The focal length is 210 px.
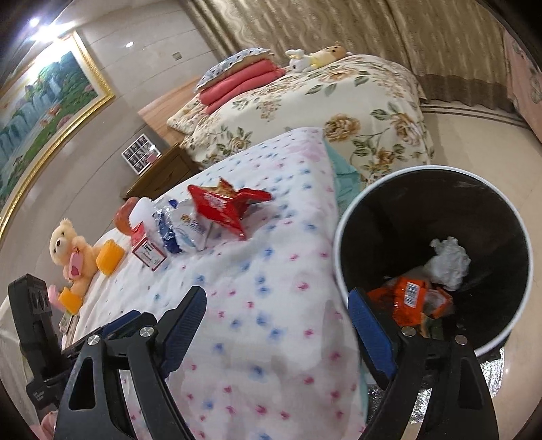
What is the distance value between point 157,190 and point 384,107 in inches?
54.30

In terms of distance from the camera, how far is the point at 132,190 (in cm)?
110.8

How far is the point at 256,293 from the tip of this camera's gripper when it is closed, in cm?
4.1

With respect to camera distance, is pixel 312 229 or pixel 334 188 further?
pixel 334 188

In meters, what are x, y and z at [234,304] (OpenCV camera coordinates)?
(-0.034, 0.061, 0.167)

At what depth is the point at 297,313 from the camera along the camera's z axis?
13.7 cm

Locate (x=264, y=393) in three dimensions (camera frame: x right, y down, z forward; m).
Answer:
(-0.007, 0.104, 0.105)

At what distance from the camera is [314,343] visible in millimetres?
118

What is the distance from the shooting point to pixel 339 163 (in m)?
0.417

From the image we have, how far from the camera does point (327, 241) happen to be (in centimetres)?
17.7

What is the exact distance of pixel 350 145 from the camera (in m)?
0.744

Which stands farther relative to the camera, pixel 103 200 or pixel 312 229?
pixel 103 200

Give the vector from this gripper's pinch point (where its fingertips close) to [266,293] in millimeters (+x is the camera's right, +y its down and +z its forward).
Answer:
(-8, 12, 30)

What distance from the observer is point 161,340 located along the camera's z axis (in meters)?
0.065

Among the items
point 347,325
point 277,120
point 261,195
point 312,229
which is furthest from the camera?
point 277,120

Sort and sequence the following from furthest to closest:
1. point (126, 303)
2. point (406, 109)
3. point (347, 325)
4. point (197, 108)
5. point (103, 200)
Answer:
point (197, 108)
point (103, 200)
point (406, 109)
point (126, 303)
point (347, 325)

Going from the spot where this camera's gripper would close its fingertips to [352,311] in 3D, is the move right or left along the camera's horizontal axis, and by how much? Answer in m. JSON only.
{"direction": "right", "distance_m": 0.041}

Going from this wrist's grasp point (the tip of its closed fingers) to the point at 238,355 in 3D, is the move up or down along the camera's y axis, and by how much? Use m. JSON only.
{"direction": "down", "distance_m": 0.054}

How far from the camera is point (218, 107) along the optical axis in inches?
46.91

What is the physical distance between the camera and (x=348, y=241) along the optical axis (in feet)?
0.619

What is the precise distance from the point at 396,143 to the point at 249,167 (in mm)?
592

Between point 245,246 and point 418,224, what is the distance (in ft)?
0.715

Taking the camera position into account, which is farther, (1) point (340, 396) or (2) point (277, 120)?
(2) point (277, 120)

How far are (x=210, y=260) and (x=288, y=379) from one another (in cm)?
13.9

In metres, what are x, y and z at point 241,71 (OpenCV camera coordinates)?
(-0.220, -1.045, 1.043)

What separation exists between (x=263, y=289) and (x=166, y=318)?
3.67 inches

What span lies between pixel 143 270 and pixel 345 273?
301 mm
